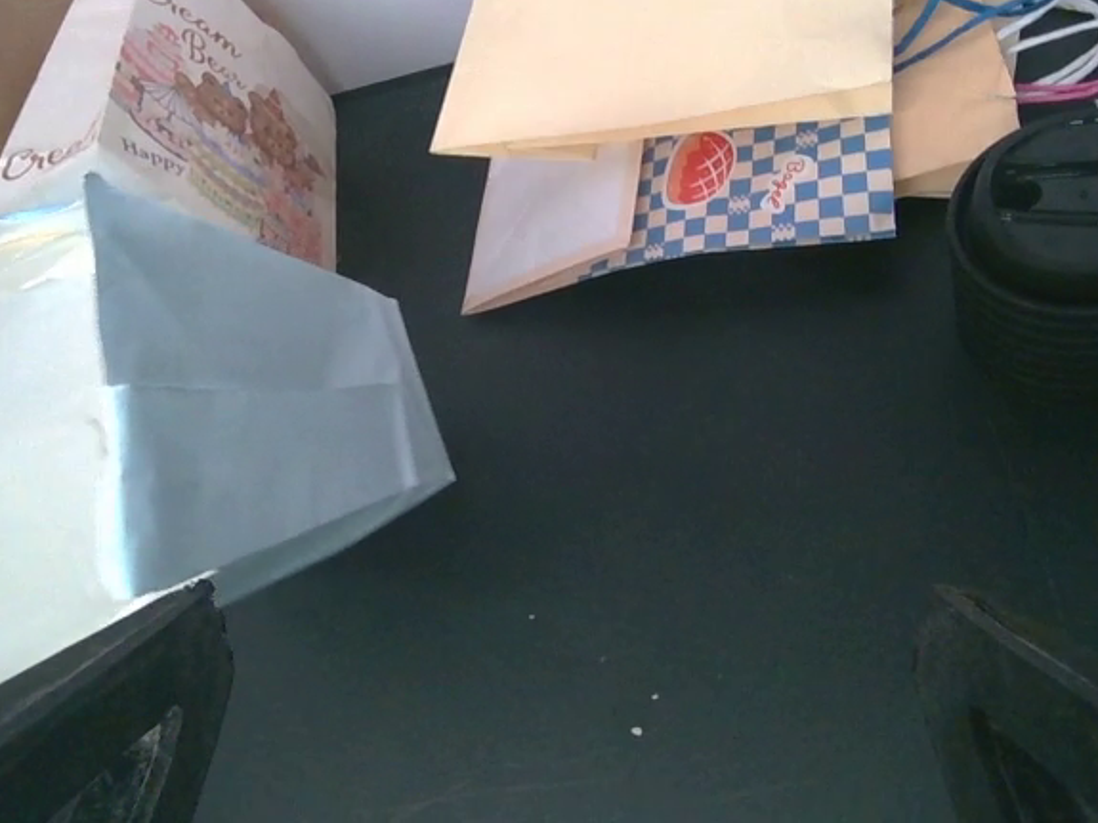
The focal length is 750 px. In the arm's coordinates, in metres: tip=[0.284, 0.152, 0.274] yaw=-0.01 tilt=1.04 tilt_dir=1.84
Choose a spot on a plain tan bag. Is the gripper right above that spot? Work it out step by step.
Plain tan bag: pixel (627, 21)
Spot straight below the gripper: (854, 745)
Offset right in the picture ≈ -0.046 m
Offset up in the picture ≈ 0.382 m
Picture right, in the arm's axes = (cos(yaw), sin(yaw)) = (cos(-0.01), sin(-0.01)) = (1.000, -0.010)
Picture up, in the arm's axes = (-sin(yaw), cos(yaw)) = (0.010, 1.000)
Move = offset right · picture right + offset up · picture up = -0.046 · (1.000, -0.010) + 0.382 · (0.010, 1.000) = (-0.042, 0.382) m
New position = tip + move = (0.284, 0.152) + (-0.042, 0.382) = (0.242, 0.534) m
Length of the move = √((-0.042)² + 0.382²) = 0.384 m
Lined up (within 0.02 m)? 0.384 ≥ 0.02, so no
